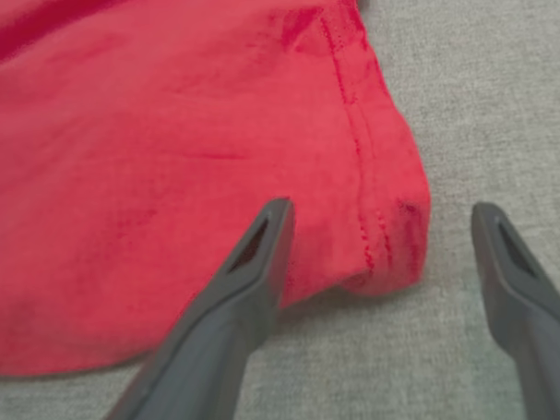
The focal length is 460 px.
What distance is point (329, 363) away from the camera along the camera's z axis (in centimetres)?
10.7

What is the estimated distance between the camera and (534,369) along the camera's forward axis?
62 millimetres

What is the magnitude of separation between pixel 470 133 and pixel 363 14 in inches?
3.33

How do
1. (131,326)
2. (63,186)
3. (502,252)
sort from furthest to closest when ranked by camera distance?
(63,186), (131,326), (502,252)

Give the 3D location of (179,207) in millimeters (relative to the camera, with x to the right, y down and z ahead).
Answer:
(-29, -1, 146)

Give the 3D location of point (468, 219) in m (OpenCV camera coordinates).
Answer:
(0.050, 0.003, 0.114)

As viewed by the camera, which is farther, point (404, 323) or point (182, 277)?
point (182, 277)

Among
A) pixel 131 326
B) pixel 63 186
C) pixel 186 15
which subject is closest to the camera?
pixel 131 326

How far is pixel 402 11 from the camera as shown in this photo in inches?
7.01

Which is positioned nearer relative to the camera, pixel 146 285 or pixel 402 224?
pixel 402 224

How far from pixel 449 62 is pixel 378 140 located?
0.047 m

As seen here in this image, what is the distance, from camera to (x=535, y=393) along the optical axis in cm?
6.2

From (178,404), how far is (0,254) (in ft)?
0.351

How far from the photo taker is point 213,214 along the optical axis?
14.2cm

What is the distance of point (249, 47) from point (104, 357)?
119 mm

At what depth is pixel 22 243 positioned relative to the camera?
15.0 cm

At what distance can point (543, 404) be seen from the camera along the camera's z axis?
2.31 inches

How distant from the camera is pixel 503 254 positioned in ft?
0.258

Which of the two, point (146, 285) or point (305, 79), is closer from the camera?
point (146, 285)

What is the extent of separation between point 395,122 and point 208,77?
3.04 inches

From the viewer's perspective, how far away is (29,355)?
0.142m

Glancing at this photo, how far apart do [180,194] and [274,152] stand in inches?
1.22

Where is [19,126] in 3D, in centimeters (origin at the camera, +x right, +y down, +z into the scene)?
(-9.3, -3.1, 18.5)
